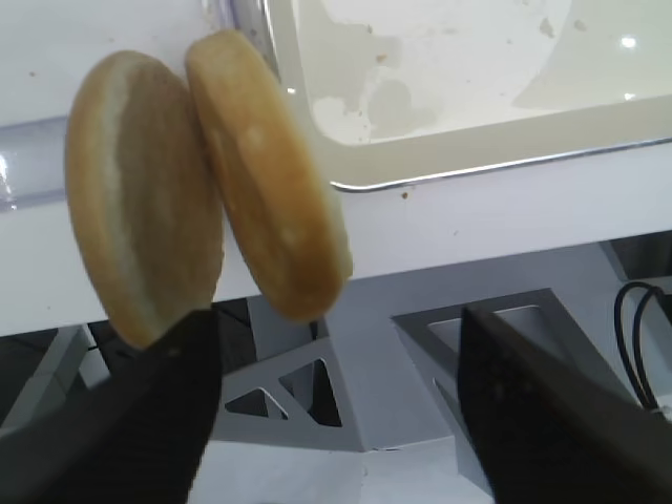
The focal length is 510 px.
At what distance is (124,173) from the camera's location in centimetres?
12.9

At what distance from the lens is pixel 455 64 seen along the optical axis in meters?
0.21

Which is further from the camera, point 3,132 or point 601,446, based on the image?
point 3,132

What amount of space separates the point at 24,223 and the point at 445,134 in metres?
0.19

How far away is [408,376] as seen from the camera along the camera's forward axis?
1.519 feet

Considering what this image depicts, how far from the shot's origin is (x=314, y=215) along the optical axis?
0.13 m

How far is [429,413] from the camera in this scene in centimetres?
43.7

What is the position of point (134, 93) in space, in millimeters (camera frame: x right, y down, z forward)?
(-55, -37, 142)

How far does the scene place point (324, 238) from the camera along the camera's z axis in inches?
5.24

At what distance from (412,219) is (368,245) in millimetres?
24

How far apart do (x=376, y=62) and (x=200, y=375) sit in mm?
145

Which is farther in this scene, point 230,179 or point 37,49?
point 37,49

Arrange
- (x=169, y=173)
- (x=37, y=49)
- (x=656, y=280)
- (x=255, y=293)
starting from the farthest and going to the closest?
1. (x=656, y=280)
2. (x=255, y=293)
3. (x=37, y=49)
4. (x=169, y=173)

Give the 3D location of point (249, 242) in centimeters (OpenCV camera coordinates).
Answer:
(-2.9, 0.5, 17.2)

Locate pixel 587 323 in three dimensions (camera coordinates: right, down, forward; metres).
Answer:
(0.222, 0.085, 0.461)

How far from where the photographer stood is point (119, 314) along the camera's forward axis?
0.13 meters

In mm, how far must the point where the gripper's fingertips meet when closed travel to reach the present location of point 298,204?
36

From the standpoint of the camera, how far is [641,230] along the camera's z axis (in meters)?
0.26

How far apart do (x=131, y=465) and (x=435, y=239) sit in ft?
0.64

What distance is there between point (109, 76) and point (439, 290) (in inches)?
17.09

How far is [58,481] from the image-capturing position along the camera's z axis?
55mm

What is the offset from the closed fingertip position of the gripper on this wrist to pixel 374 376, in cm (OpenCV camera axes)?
(3.3, 10.7, 34.6)

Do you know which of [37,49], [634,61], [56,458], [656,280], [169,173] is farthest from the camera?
[656,280]

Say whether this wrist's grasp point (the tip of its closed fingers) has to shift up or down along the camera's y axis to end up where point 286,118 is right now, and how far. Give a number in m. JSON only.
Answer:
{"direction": "up", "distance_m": 0.056}

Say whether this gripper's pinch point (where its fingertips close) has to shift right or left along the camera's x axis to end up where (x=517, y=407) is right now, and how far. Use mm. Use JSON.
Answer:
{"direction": "right", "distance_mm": 30}

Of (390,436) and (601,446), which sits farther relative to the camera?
(390,436)

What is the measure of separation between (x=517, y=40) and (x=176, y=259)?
15.5cm
